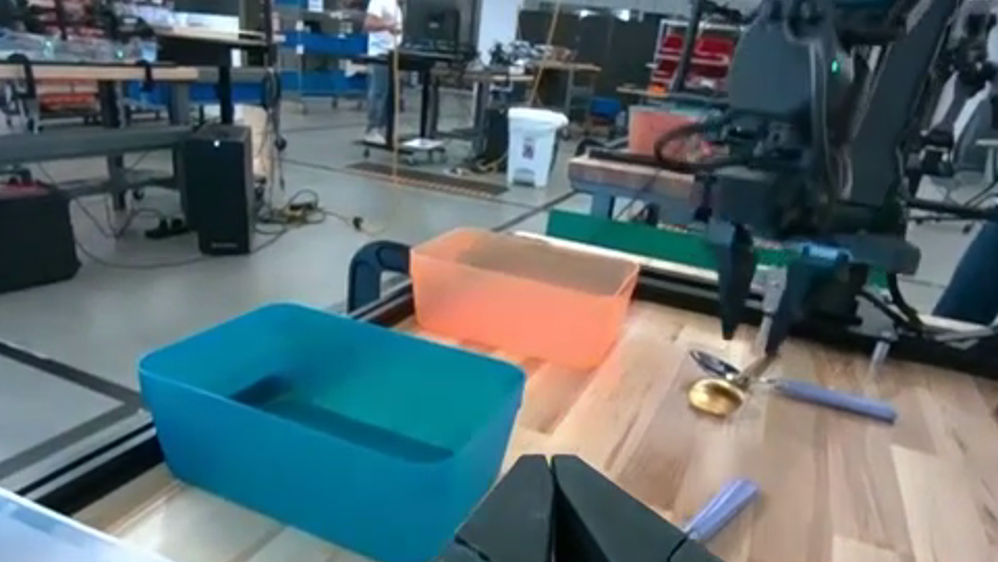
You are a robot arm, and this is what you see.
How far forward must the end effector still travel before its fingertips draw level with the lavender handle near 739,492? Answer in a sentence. Depth-wise, along the approach, the lavender handle near 739,492 lies in front of the fingers by 26.5 cm.
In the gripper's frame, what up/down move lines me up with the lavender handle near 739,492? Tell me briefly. Go 15.4 cm down.
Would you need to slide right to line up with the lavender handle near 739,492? Yes
